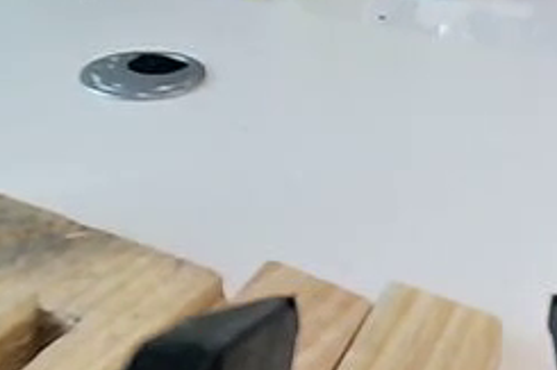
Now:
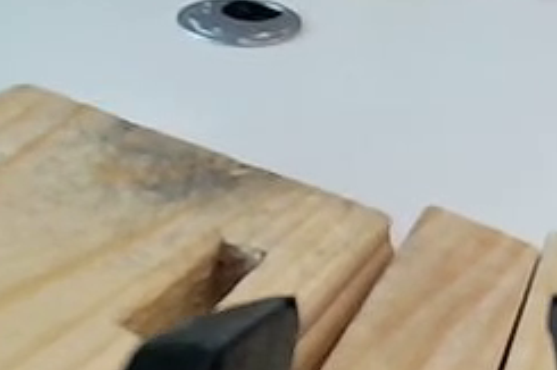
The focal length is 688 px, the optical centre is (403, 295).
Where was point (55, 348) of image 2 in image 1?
out of view
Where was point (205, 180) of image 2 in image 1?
[38, 245]
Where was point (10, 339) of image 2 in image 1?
out of view
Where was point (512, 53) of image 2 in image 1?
[415, 96]
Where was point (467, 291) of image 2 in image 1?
hidden
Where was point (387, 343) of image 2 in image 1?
out of view
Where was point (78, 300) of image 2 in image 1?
out of view
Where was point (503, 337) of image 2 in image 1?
out of view
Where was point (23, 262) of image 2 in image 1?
out of view
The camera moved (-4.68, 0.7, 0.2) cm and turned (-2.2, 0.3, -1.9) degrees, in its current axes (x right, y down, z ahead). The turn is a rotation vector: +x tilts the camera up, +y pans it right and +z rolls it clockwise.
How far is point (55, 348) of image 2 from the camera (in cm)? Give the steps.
In image 1: out of view, so can't triangulate
Depth by eye ≈ 13.6 cm
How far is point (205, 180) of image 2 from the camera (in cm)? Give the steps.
In image 1: (38, 245)
Lens distortion: small
Corrected for the turn = (38, 245) rotated by (2.2, -0.3, 1.9) degrees = (34, 206)
Parallax in x = 34 - 205 = -171 px
Pixels from centre = 34 - 403 = -369 px
Depth = (focal length · move right - pixels from centre · move ahead) / parallax = (688 · (-4.68) - (-369) · 0.2) / (-171) = (-3219.84 - (-73.8)) / (-171) = -3146.04 / (-171) = 18.4 cm
